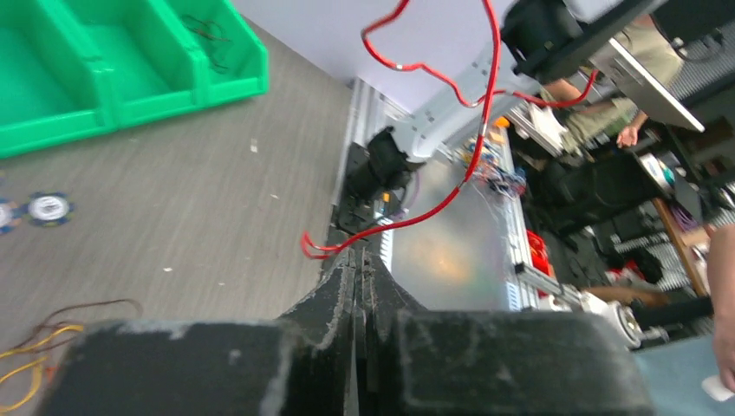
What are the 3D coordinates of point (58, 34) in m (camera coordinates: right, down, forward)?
(-0.330, -0.186, 0.396)

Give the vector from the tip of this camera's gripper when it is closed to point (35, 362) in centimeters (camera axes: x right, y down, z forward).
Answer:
(-28.7, 11.6, 17.5)

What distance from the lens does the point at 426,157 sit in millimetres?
560

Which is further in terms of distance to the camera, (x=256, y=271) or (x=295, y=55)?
(x=295, y=55)

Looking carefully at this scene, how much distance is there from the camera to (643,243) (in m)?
3.47

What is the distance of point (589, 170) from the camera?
8.147 ft

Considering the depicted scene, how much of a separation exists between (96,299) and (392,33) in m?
0.68

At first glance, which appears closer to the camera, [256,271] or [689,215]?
[256,271]

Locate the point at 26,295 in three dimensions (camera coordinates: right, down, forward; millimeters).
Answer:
(-313, 80, 340)

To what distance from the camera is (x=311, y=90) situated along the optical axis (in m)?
0.73

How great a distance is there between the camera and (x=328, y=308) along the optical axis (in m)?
0.09

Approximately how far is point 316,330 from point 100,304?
0.40m

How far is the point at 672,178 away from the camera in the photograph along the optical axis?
2.47 meters

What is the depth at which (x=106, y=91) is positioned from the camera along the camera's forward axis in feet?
1.34

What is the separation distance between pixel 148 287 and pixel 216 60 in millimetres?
385

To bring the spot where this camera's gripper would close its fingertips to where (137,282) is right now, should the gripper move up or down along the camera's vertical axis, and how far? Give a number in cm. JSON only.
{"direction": "down", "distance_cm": 6.1}

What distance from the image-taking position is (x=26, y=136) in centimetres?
36.4

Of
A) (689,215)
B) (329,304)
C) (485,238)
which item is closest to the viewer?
(329,304)

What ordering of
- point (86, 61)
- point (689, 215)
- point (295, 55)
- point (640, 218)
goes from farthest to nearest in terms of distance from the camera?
1. point (640, 218)
2. point (689, 215)
3. point (295, 55)
4. point (86, 61)

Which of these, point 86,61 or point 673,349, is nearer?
point 86,61

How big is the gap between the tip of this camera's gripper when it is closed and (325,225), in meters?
0.46

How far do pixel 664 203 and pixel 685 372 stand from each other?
216.9 centimetres

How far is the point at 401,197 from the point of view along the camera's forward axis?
2.461 ft

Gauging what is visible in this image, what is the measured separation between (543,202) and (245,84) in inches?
104.48

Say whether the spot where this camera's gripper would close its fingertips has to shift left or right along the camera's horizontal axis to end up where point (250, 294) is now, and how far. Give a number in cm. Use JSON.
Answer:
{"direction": "left", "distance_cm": 14.5}

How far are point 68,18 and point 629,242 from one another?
426.3cm

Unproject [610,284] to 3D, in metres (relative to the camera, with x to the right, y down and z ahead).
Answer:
(2.251, 0.702, 3.442)
